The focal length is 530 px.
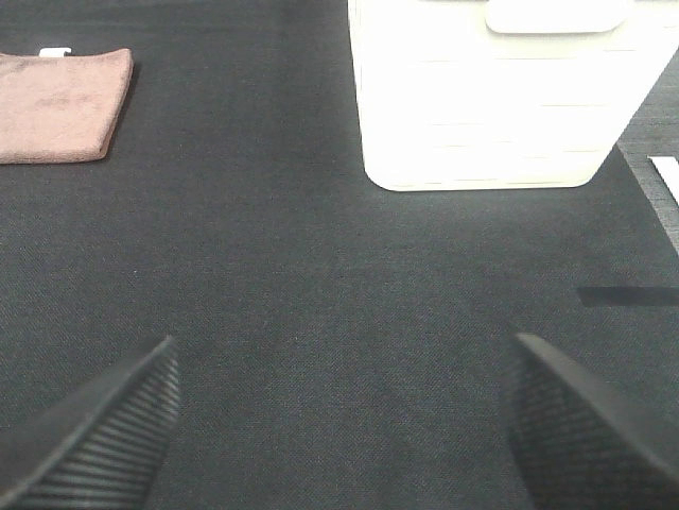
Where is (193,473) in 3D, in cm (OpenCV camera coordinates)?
(-8.9, 14.5, 32.8)

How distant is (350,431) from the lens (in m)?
0.346

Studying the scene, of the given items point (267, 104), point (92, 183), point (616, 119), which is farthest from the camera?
point (267, 104)

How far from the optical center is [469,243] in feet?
1.462

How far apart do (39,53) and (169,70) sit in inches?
6.00

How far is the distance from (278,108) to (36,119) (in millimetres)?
235

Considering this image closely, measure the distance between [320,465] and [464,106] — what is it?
272 mm

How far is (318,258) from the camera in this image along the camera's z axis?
0.432 m

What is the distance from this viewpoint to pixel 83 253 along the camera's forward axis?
1.417ft

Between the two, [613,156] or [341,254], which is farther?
[613,156]

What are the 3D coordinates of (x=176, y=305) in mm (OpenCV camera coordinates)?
(-123, 52, 402)

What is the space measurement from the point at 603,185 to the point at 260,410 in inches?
14.28

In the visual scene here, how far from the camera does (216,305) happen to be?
0.403 m

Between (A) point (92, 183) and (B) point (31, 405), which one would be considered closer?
(B) point (31, 405)

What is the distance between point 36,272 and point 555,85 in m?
0.418

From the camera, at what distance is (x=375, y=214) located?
464 millimetres

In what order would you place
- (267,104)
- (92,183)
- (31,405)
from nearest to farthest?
(31,405) < (92,183) < (267,104)

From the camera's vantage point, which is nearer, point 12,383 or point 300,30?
point 12,383

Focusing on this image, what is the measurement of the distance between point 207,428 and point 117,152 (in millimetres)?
289

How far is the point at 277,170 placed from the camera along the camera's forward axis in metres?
0.496

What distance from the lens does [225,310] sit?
40.0 centimetres

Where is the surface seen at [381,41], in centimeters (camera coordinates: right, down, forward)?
(2.8, -13.2, 36.1)

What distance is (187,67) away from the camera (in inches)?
23.44
